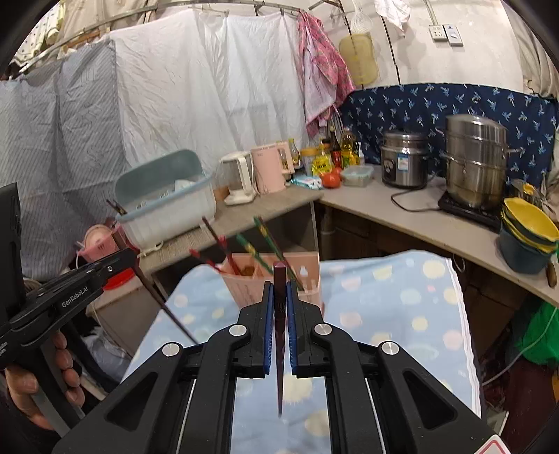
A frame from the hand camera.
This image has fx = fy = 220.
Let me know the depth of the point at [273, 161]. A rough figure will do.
98cm
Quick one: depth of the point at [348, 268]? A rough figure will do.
52cm
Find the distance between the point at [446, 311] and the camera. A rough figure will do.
33cm
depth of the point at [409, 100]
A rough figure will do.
84cm
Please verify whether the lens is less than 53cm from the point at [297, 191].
No
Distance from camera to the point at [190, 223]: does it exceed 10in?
Yes
